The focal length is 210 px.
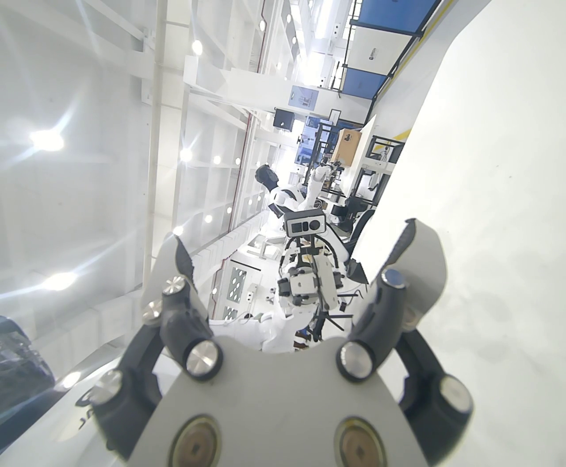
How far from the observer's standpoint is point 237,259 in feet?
18.999

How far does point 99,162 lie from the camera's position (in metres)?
3.229

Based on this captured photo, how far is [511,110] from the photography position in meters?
0.235

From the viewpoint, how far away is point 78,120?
2820 mm

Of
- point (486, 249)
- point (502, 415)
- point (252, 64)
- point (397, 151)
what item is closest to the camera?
point (502, 415)

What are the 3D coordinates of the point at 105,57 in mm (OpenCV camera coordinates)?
(-2691, -2491, 2915)

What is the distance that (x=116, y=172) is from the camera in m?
3.560

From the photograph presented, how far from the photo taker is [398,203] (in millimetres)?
472

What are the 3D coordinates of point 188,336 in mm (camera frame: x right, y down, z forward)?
(-30, 35, 61)

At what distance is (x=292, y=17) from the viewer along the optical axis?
4.924 m

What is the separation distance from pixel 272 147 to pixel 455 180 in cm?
623.6

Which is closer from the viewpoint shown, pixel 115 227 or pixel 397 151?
pixel 397 151

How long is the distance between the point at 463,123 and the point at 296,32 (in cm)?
672.8

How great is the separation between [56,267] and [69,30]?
329.5cm

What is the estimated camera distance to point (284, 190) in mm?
1854

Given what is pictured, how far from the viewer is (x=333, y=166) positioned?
1530 millimetres

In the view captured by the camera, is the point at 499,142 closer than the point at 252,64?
Yes

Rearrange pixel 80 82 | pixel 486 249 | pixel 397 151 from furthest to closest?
pixel 80 82 > pixel 397 151 > pixel 486 249

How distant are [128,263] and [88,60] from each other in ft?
11.798

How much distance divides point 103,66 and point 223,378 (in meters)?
4.632

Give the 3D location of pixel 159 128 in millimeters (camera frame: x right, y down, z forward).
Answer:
(-2458, -1879, 3849)

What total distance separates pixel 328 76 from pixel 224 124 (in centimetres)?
294.4

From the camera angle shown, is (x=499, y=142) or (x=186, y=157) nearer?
(x=499, y=142)
